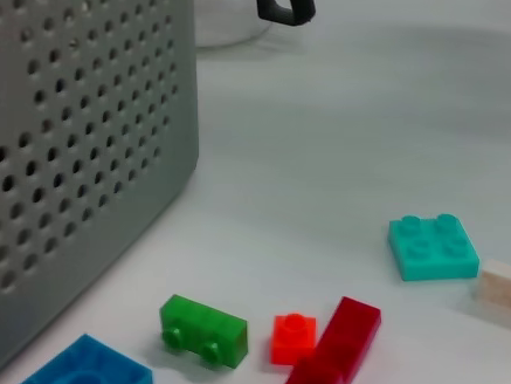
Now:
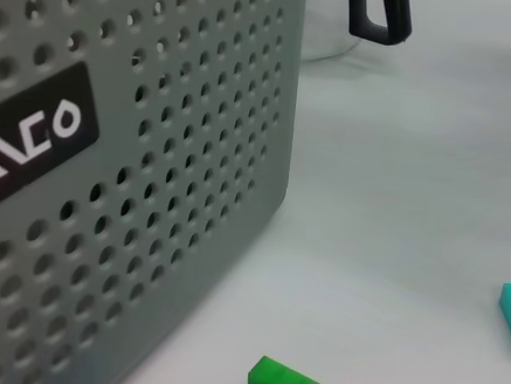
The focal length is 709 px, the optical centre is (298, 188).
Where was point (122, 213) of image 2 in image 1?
[27, 174]
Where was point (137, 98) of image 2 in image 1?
[30, 71]
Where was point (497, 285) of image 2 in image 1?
[386, 224]
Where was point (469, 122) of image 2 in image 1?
[370, 90]
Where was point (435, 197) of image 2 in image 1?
[336, 156]
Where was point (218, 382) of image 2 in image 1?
[136, 323]
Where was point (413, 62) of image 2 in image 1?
[321, 41]
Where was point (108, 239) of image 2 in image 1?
[16, 196]
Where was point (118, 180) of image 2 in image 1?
[20, 144]
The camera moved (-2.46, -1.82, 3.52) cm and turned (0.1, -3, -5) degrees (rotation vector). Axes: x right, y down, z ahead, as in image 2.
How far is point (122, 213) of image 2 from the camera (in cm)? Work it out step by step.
In image 1: (27, 174)
Lens distortion: small
Without the rotation = (27, 174) rotated by (-0.1, 3, 5) degrees = (71, 154)
Parallax in y = 154 - 213 = -59 px
Pixels from centre = 154 - 188 = -34 px
Depth = (focal length * move down - pixels from centre * move ahead) / parallax = (709 * (-1.82) - (-34) * 3.52) / (-59) = (-1290.38 - (-119.68)) / (-59) = -1170.7 / (-59) = 19.8 cm
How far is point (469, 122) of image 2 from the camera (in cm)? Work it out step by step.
In image 1: (370, 90)
Lens distortion: small
Without the rotation = (370, 90) rotated by (-0.1, 3, 5) degrees = (416, 99)
Parallax in x = 416 - 469 = -53 px
Pixels from centre = 416 - 298 = 118 px
Depth = (focal length * move right - pixels from centre * move ahead) / parallax = (709 * (-2.46) - 118 * 3.52) / (-53) = (-1744.14 - 415.36) / (-53) = -2159.5 / (-53) = 40.7 cm
